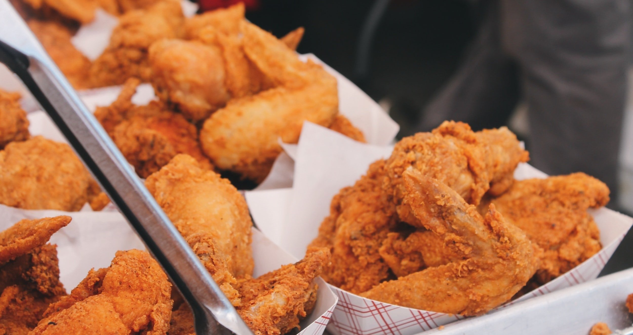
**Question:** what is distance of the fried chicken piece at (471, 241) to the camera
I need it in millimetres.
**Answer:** 390

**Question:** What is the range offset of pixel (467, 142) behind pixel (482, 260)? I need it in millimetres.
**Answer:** 59

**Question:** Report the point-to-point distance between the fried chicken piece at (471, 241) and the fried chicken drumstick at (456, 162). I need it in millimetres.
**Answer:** 63

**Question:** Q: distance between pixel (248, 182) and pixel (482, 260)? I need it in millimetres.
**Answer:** 255

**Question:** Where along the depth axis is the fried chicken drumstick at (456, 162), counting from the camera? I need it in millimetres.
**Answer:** 430

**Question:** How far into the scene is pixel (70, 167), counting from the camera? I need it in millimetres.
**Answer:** 496

